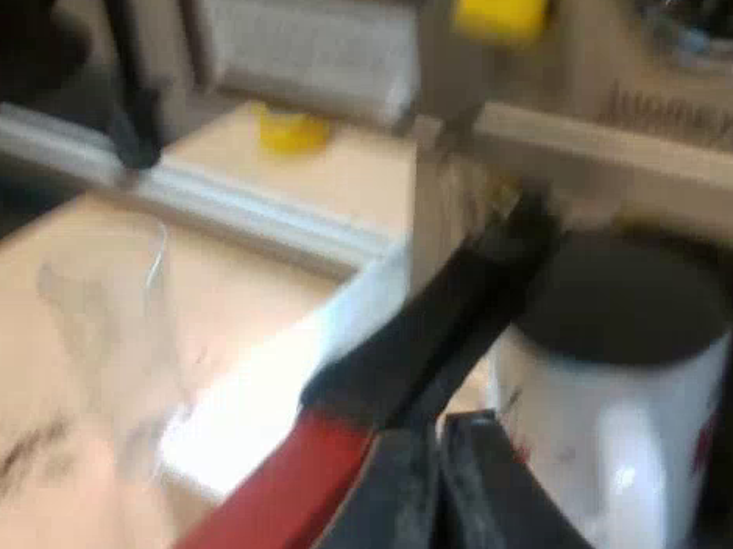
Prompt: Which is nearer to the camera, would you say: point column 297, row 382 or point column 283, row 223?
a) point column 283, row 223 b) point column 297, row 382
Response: b

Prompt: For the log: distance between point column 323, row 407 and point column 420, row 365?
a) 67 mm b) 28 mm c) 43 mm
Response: b

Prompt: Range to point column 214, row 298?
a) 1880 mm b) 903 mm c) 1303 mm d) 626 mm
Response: d

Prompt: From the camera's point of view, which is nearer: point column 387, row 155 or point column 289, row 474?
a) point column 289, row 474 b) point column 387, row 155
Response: a

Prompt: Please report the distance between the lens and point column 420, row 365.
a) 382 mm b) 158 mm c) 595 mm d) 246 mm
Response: d

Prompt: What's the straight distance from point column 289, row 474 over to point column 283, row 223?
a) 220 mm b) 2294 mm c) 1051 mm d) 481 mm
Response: d

